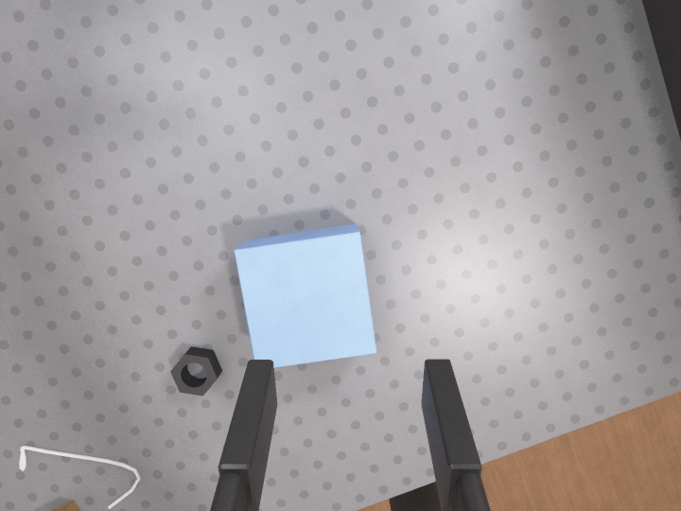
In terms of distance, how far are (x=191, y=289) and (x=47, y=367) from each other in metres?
0.164

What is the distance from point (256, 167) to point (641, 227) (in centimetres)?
36.4

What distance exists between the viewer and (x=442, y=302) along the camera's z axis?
46.2 centimetres

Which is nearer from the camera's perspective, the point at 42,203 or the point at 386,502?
the point at 42,203

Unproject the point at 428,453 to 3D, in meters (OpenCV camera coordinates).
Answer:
(0.090, 0.201, 0.488)

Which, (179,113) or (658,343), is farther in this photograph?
(658,343)

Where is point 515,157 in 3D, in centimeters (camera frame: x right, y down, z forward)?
(16.0, -9.0, 44.0)

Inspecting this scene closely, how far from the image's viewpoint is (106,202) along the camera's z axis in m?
0.443

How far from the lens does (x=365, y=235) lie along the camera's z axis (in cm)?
45.0

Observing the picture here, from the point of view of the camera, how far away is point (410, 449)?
1.597 ft

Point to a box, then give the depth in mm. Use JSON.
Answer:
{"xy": [306, 296], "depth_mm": 394}

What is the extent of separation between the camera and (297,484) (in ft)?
1.614

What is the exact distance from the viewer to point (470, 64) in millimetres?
426

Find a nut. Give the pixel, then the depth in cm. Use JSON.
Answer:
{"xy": [192, 381], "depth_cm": 46.2}

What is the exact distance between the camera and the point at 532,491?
1391mm

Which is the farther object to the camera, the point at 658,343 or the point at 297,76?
the point at 658,343

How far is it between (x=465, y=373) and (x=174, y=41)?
0.409 m

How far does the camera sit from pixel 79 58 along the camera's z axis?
422 millimetres

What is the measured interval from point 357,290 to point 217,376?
16.6 centimetres
